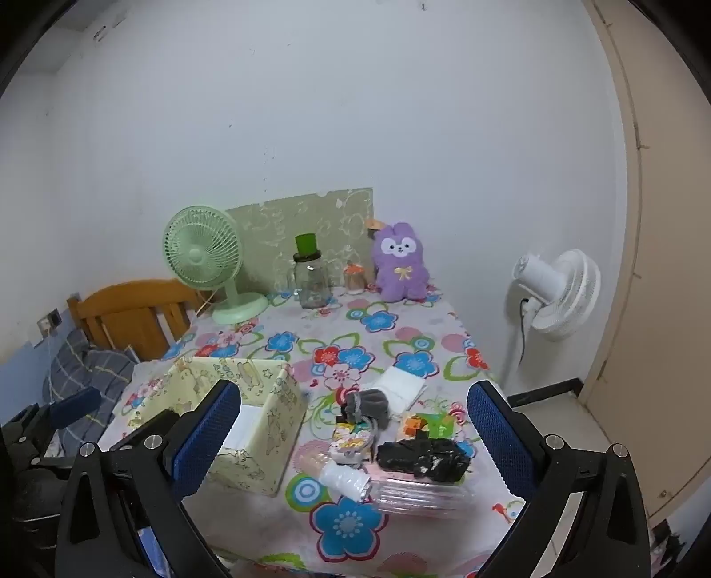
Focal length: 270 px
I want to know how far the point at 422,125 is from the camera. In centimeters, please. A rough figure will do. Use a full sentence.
The depth at the point at 422,125 is 63 cm.
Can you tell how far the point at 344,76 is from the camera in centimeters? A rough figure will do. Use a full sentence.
Along the camera's viewing axis, the point at 344,76 is 56 cm out.
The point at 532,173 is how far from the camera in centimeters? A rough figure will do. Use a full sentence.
The point at 532,173 appears at a camera distance of 66 cm.
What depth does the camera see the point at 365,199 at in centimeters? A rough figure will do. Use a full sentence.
In this image, the depth of the point at 365,199 is roughly 73 cm.
